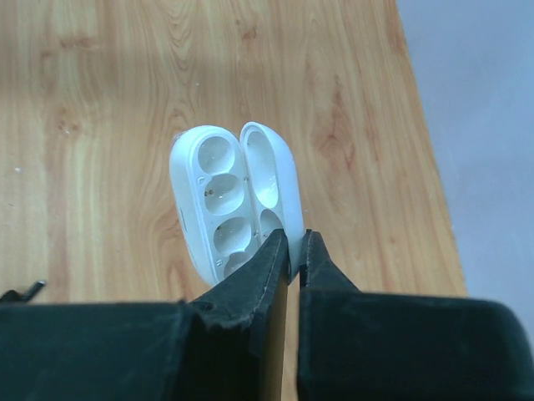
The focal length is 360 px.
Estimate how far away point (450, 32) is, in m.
0.456
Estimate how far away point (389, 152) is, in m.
0.465
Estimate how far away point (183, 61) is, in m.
0.391
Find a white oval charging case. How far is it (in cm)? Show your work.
Location: (234, 177)
Opposite edges: (177, 210), (299, 194)
Apparent size = sqrt((299 - 177)**2 + (210 - 194)**2) = 123 px
Real size ~ 4.5 cm
Distance from the camera = focal length * real size / apparent size = 360 * 4.5 / 123 = 13.2 cm
